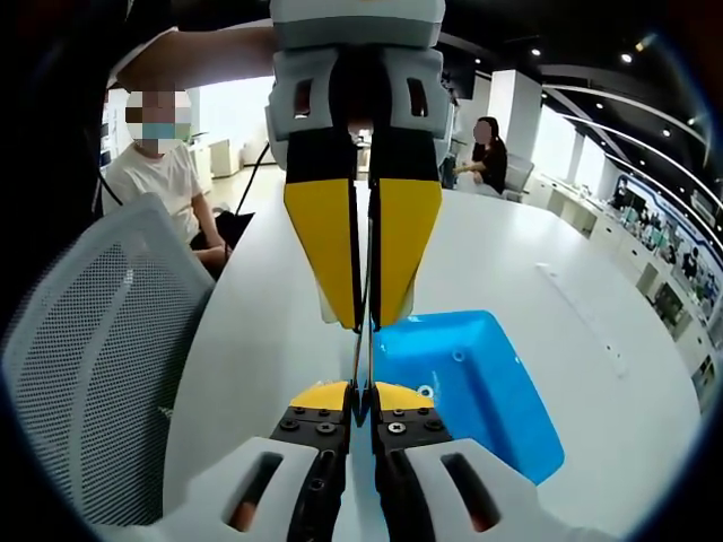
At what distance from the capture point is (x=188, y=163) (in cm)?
63.3

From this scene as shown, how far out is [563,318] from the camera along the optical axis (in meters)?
0.282

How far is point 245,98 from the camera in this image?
2.890 m

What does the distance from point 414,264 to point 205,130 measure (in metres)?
4.846

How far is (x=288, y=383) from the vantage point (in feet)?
0.615

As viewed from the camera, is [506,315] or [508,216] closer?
[506,315]

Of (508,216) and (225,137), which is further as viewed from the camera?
(225,137)

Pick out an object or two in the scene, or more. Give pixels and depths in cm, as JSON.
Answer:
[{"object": "container", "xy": [487, 391], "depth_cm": 18.7}]

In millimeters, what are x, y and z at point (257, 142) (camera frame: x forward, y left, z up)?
(3498, 1947, 2395)

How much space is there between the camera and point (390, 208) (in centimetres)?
6.9

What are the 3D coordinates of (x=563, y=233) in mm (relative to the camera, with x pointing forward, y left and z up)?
(638, -717, 155)

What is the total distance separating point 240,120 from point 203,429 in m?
4.603

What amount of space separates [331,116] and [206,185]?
3596 mm

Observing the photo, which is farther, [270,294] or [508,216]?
[508,216]

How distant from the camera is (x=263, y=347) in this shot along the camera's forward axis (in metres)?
0.214

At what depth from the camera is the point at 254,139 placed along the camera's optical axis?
3.439m

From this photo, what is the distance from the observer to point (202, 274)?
0.265 m

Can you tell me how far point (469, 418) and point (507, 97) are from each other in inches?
172.81
